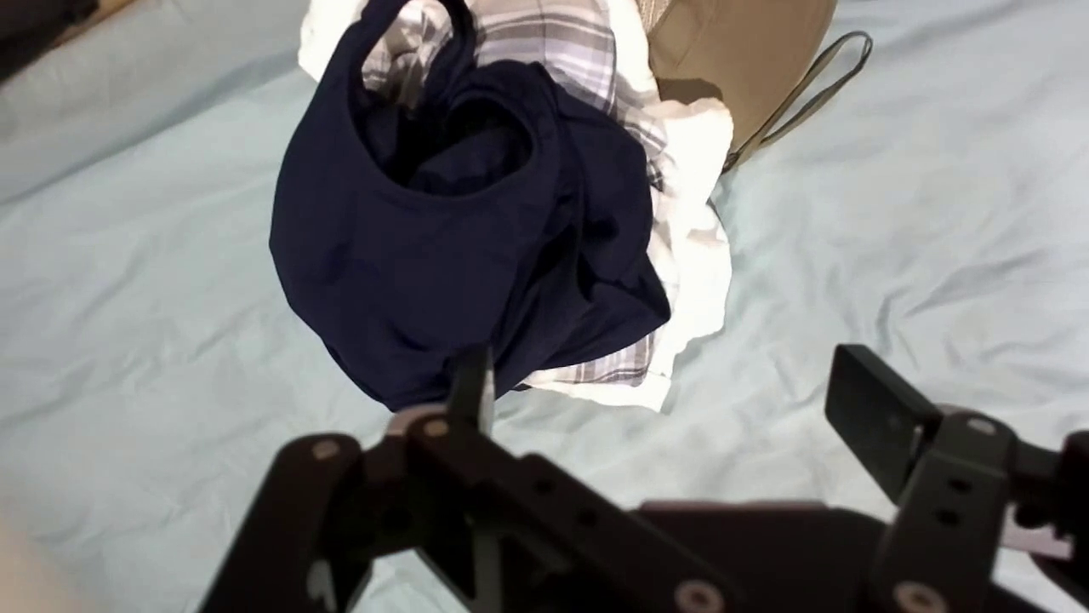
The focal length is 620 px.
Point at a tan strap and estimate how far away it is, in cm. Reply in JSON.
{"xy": [766, 134], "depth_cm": 49.5}
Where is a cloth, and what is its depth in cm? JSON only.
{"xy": [425, 269], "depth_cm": 32.9}
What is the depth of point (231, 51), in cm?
51.2
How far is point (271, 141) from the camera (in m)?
0.56
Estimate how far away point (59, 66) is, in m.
0.53
